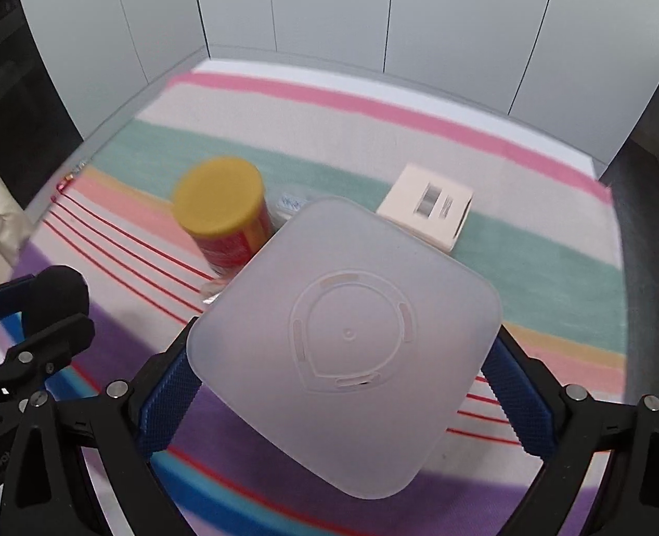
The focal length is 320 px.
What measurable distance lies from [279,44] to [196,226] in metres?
1.233

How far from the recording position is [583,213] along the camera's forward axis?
23.3 centimetres

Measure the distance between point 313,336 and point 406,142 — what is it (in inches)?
9.25

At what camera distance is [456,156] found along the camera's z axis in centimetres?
26.5

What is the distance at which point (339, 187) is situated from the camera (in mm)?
249

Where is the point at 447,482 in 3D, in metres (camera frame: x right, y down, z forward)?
(0.066, 0.130, 0.150)

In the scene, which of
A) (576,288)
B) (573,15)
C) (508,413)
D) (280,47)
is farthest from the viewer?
(280,47)

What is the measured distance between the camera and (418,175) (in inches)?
7.70

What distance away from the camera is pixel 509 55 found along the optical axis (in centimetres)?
69.1

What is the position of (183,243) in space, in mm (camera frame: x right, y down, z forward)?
(-111, -16, 227)

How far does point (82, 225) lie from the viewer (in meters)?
0.236

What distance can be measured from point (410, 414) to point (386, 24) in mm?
1096

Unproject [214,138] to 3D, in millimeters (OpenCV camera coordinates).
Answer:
(-114, -123, 281)

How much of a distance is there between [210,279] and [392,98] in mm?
260

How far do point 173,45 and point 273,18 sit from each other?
474 millimetres

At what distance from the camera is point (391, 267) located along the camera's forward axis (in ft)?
0.331

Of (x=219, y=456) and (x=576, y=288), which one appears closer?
(x=219, y=456)

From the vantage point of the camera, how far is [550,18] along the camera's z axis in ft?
1.694

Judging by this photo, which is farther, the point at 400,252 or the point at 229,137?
the point at 229,137

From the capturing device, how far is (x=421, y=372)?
0.290 feet

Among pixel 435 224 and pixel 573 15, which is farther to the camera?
pixel 573 15

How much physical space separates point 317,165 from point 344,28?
956 mm

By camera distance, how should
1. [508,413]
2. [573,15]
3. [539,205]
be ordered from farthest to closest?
[573,15] > [539,205] > [508,413]
